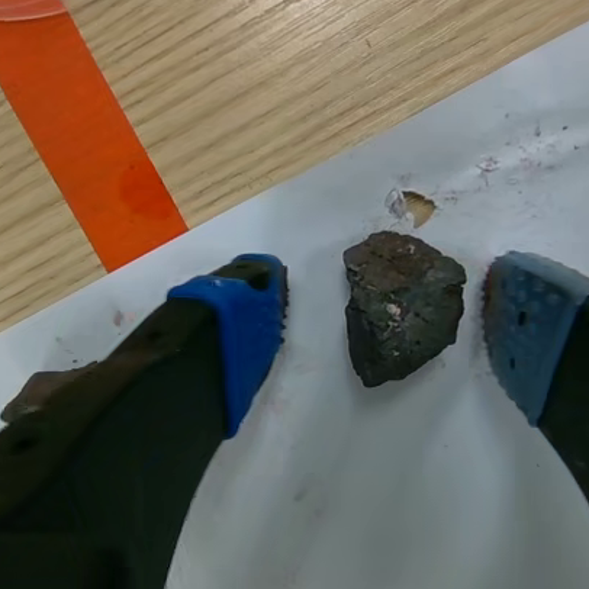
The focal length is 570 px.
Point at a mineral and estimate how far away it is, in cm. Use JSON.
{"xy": [404, 305], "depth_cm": 10.6}
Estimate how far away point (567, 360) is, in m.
0.104
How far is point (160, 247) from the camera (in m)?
0.121
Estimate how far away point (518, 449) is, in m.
0.125
